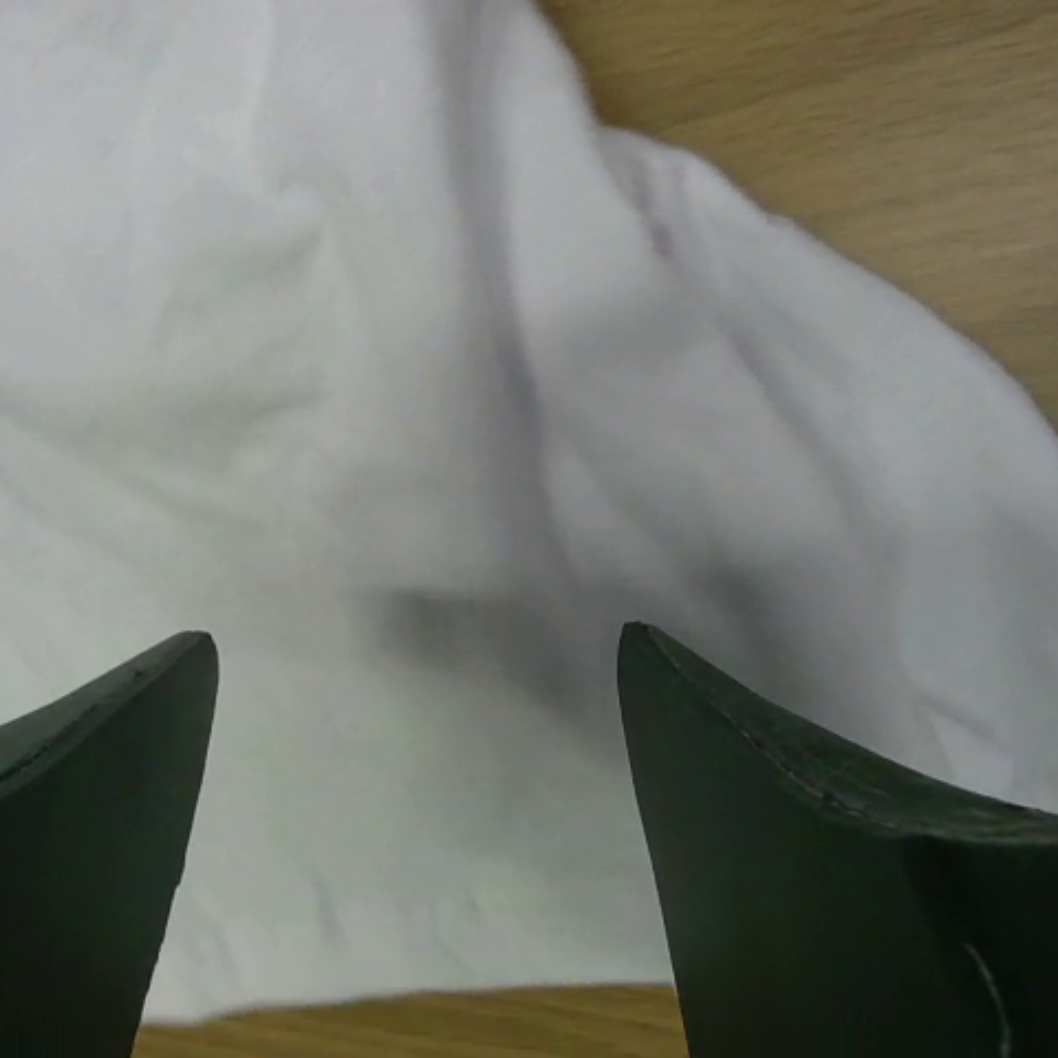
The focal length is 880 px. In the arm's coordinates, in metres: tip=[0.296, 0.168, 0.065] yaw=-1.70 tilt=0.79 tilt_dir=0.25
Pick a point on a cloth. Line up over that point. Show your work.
Cloth: at (281, 329)
Spot straight below the gripper: (484, 598)
Offset right in the picture ≈ -0.045 m
Offset up in the picture ≈ 0.057 m
Picture right, in the arm's axes = (cos(yaw), sin(yaw)) = (cos(-1.70), sin(-1.70)) = (-0.129, -0.992)
Picture up, in the arm's axes = (-sin(yaw), cos(yaw)) = (0.992, -0.129)
Move = offset right × picture right + offset up × picture up = -0.045 × (-0.129, -0.992) + 0.057 × (0.992, -0.129) = (0.062, 0.037) m
New position = tip + move = (0.296, 0.168) + (0.062, 0.037) = (0.358, 0.205) m
Length of the move = √(0.062² + 0.037²) = 0.072 m
Already lined up (within 0.02 m)? 0.072 ≥ 0.02, so no
